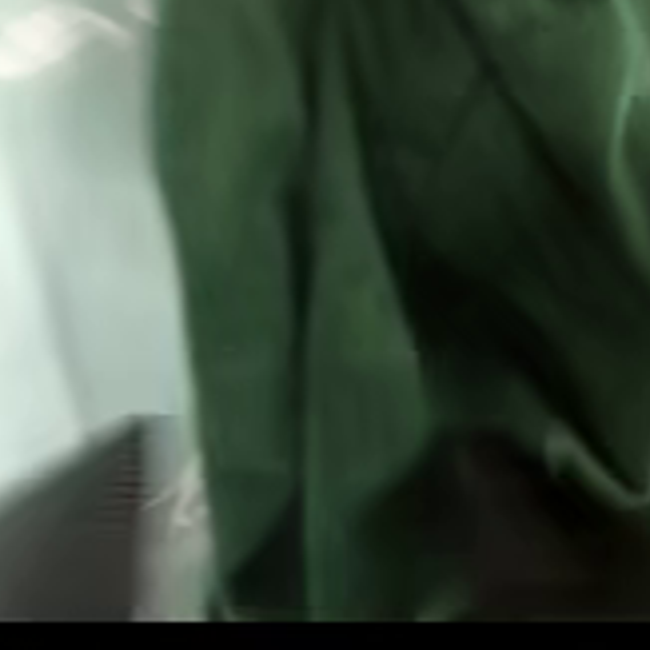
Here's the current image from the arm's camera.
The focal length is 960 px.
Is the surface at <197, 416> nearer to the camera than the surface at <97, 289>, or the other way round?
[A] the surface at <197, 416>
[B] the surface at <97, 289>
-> B
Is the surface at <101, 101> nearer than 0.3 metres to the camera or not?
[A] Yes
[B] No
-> A
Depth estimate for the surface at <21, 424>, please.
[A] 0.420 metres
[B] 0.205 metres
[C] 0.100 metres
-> B
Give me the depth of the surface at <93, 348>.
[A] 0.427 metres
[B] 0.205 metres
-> B
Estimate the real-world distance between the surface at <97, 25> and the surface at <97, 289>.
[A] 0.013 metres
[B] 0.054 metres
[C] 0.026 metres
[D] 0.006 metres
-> B
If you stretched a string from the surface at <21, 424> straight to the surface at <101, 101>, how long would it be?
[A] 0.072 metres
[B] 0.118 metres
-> A
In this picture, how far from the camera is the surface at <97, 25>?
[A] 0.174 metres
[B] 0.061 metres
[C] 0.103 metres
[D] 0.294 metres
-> A
